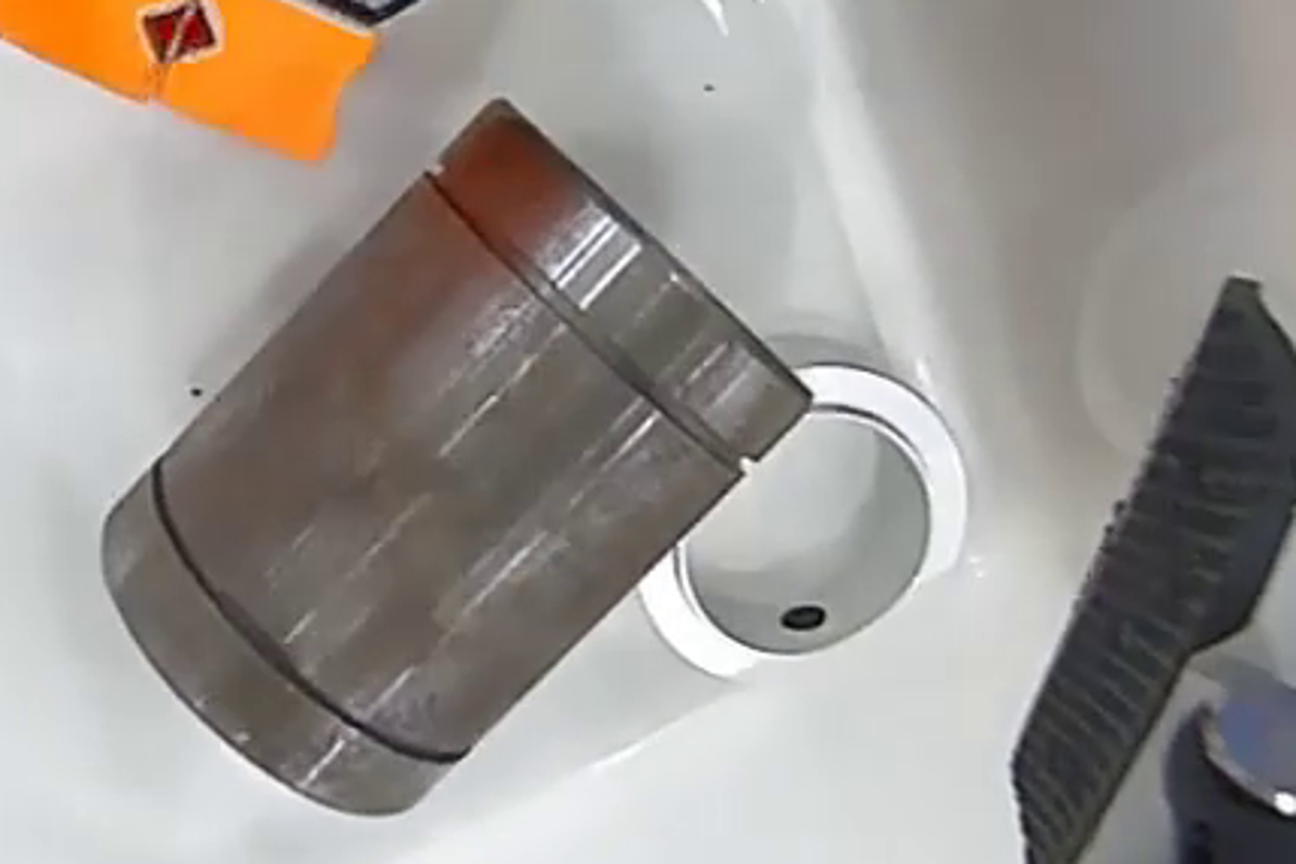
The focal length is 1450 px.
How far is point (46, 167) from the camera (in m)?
0.181
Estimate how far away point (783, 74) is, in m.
0.193
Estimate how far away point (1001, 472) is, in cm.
22.0
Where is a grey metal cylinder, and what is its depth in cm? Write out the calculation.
Pixel: (439, 499)
Endpoints: (201, 721), (661, 245)
Size in pixels = sqrt((661 - 201)^2 + (721 - 245)^2) = 662 px
Physical size: about 7.0 cm
Depth = focal length * physical size / size in pixels = 1450 * 7.0 / 662 = 15.3 cm
